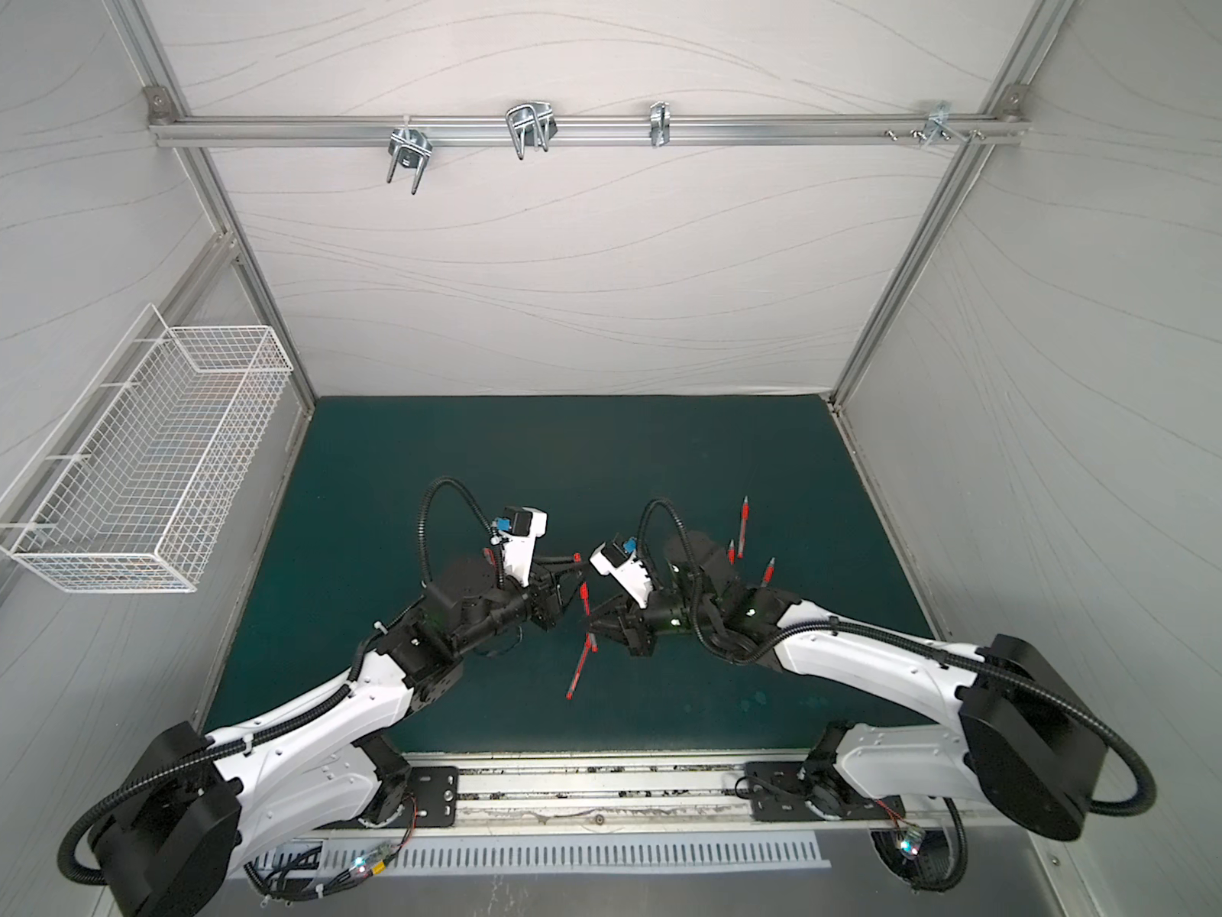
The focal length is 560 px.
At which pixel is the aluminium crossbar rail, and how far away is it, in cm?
(164, 130), 78.7 cm
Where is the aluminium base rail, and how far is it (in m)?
(501, 795), 0.765 m
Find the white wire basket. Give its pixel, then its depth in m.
(140, 482), 0.700 m
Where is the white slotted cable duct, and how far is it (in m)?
(328, 857), 0.711 m
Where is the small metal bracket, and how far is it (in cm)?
(661, 134), 79.7 cm
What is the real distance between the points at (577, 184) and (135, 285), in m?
0.654
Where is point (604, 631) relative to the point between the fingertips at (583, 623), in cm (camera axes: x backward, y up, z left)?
1.9, -0.4, -2.8
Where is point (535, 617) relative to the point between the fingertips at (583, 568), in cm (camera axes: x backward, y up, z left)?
6.8, -4.6, 6.4
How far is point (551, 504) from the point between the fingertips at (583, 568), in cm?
11.2
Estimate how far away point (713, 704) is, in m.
0.833
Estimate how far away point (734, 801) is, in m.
0.753
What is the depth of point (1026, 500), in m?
0.793
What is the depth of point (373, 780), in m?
0.624
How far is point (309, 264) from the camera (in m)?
1.008
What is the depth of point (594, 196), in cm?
91.9
